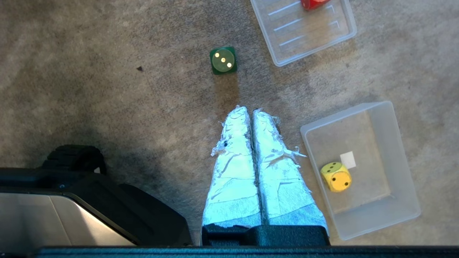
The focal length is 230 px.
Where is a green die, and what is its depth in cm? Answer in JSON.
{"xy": [223, 63], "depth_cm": 44.9}
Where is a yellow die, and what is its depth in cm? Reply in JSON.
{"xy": [337, 177], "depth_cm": 49.1}
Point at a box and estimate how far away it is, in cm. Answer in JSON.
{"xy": [377, 203], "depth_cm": 54.7}
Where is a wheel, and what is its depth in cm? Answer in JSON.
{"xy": [74, 158], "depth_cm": 43.8}
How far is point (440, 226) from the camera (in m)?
0.570
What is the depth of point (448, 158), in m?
0.535
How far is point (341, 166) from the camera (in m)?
0.497
